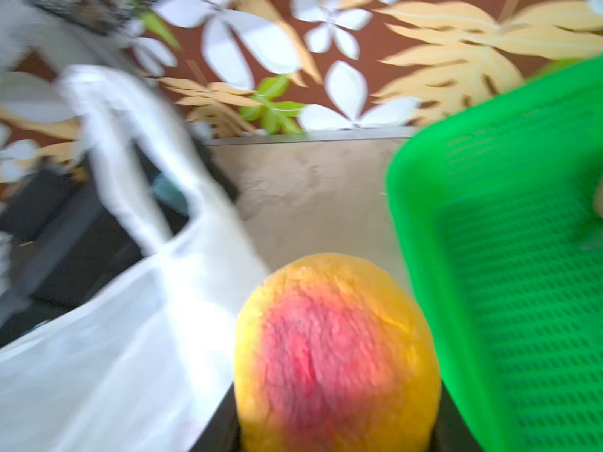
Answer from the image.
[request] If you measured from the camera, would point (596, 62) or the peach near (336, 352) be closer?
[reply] peach near (336, 352)
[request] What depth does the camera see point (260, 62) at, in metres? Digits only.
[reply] 0.433
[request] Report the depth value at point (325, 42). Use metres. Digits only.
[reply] 0.361
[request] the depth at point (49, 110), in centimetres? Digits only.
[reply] 49.1
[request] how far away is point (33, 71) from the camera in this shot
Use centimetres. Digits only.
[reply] 46.8
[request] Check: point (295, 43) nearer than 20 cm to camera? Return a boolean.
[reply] False
